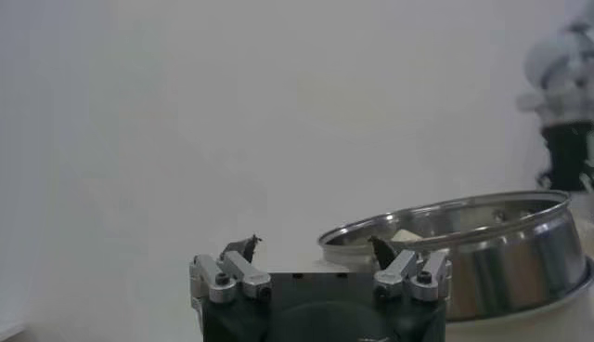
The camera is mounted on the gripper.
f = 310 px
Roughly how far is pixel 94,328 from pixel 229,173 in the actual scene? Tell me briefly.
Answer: Straight-line distance, pixel 94,328 to pixel 229,173: 44.2 cm.
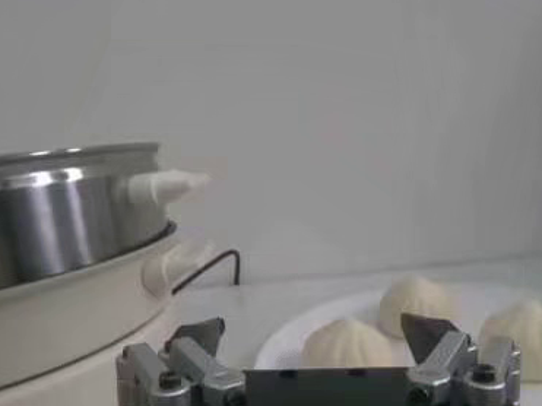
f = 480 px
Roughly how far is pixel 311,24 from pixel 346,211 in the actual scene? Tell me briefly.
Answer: Straight-line distance, pixel 311,24 to pixel 346,211: 26.4 cm.
